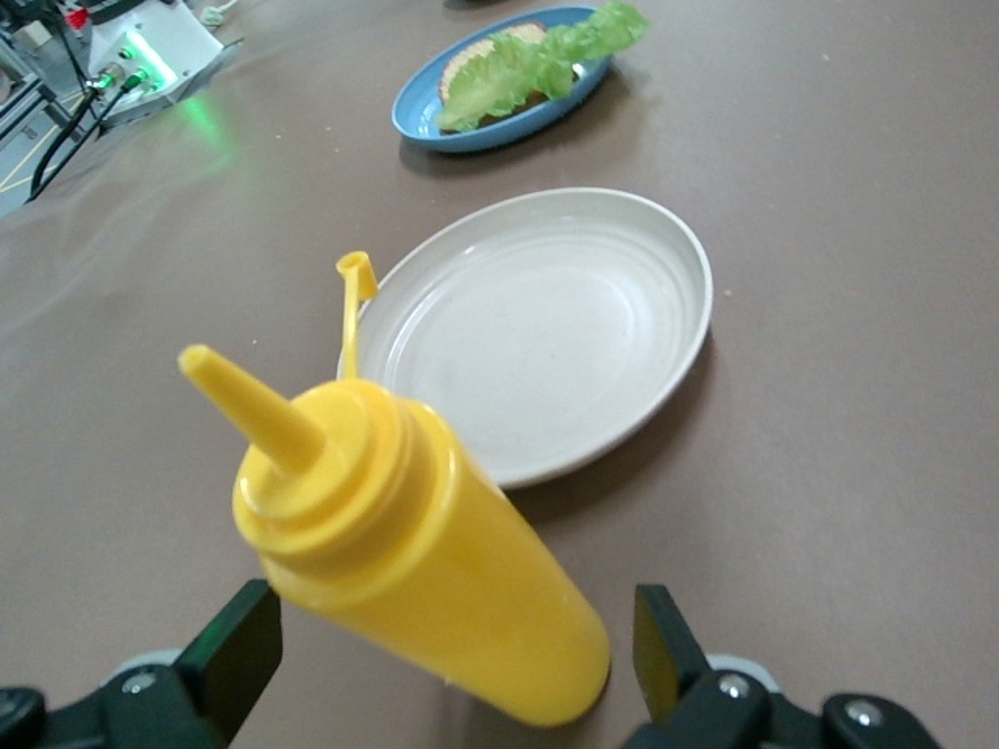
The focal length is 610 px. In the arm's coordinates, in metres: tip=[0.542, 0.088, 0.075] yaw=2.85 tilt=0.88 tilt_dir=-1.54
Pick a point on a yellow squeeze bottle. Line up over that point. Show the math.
Yellow squeeze bottle: pixel (376, 523)
Spot straight below the gripper: (463, 596)
Offset right in the picture ≈ 0.013 m (as if seen from straight overhead; perspective puts the point's pixel left of the landing spot)
Offset up in the picture ≈ -0.012 m (as if seen from straight overhead; perspective puts the point's pixel above the landing spot)
Picture right, in the arm's axes = (cos(yaw), sin(yaw)) = (cos(2.85), sin(2.85)) = (-0.958, 0.287)
Picture up, in the arm's axes = (-sin(yaw), cos(yaw)) = (-0.287, -0.958)
Move = offset right × picture right + offset up × picture up = 0.013 × (-0.958, 0.287) + (-0.012) × (-0.287, -0.958) = (-0.009, 0.015) m
New position = tip + move = (0.542, 0.088) + (-0.009, 0.015) = (0.533, 0.103) m
Distance to move = √((-0.009)² + 0.015²) = 0.017 m
Lined up already (within 0.02 m)? 0.017 < 0.02, so yes
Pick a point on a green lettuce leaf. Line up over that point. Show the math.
Green lettuce leaf: pixel (494, 85)
Spot straight below the gripper: (463, 596)
Offset right in the picture ≈ -0.005 m (as if seen from straight overhead; perspective puts the point's pixel right of the landing spot)
Offset up in the picture ≈ 0.405 m
Picture right, in the arm's axes = (cos(yaw), sin(yaw)) = (cos(2.85), sin(2.85)) = (-0.958, 0.287)
Picture up, in the arm's axes = (-sin(yaw), cos(yaw)) = (-0.287, -0.958)
Move = offset right × picture right + offset up × picture up = -0.005 × (-0.958, 0.287) + 0.405 × (-0.287, -0.958) = (-0.111, -0.389) m
New position = tip + move = (0.542, 0.088) + (-0.111, -0.389) = (0.431, -0.301) m
Distance to move = √((-0.111)² + (-0.389)²) = 0.405 m
Lined up already (within 0.02 m)? 0.405 ≥ 0.02, so no
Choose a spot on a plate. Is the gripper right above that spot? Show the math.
Plate: pixel (547, 320)
Spot straight below the gripper: (463, 596)
Offset right in the picture ≈ 0.012 m
Offset up in the picture ≈ 0.174 m
Picture right, in the arm's axes = (cos(yaw), sin(yaw)) = (cos(2.85), sin(2.85)) = (-0.958, 0.287)
Picture up, in the arm's axes = (-sin(yaw), cos(yaw)) = (-0.287, -0.958)
Move = offset right × picture right + offset up × picture up = 0.012 × (-0.958, 0.287) + 0.174 × (-0.287, -0.958) = (-0.061, -0.163) m
New position = tip + move = (0.542, 0.088) + (-0.061, -0.163) = (0.481, -0.075) m
Distance to move = √((-0.061)² + (-0.163)²) = 0.174 m
Lined up (within 0.02 m)? 0.174 ≥ 0.02, so no
